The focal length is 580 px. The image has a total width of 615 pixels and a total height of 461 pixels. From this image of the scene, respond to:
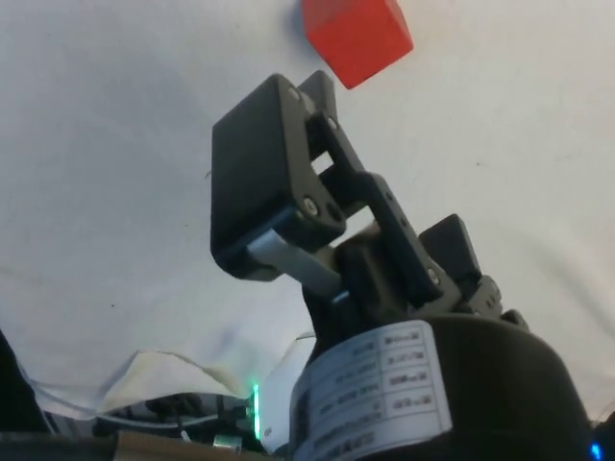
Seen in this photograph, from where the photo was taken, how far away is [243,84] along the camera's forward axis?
1.403 feet

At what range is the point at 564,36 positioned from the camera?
417mm

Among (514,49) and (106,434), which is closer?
(514,49)

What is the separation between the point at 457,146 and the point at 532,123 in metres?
0.060

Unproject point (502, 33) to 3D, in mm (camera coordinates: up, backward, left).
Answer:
(145, -412, -135)

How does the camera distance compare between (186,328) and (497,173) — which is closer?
(497,173)

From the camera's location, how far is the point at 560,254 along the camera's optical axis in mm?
592

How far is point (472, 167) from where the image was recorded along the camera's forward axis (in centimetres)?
50.2

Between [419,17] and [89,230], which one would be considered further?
[89,230]

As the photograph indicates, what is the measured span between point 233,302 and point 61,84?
0.283 meters

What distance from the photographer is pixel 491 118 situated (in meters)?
0.465

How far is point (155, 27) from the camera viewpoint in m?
0.392

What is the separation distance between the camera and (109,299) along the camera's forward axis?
1.981 feet

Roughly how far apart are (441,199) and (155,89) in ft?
0.858

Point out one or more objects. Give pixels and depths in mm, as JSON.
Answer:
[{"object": "cube", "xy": [356, 36], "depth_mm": 351}]

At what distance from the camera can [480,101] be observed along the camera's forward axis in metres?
0.452

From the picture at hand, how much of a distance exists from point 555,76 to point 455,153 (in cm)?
9.3

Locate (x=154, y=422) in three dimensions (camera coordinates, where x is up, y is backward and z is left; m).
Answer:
(-0.241, -0.782, 0.206)
